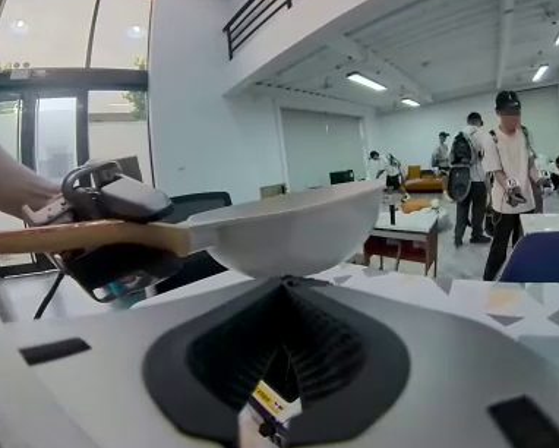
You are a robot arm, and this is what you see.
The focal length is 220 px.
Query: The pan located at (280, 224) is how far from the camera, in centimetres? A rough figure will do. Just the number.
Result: 21
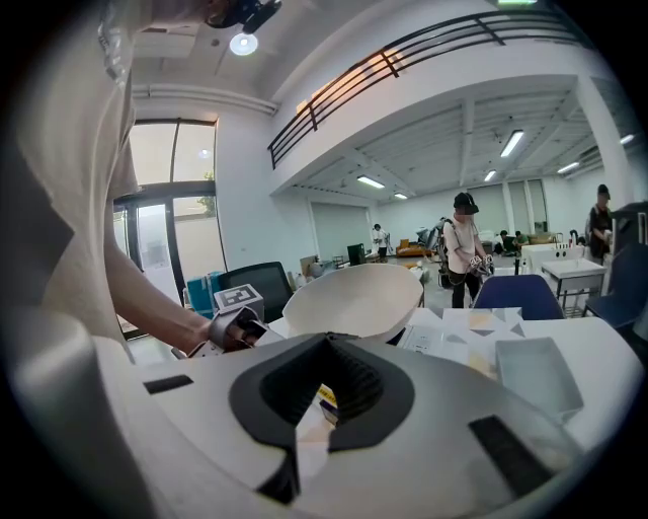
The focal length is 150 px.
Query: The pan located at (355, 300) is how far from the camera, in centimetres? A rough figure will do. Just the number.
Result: 42
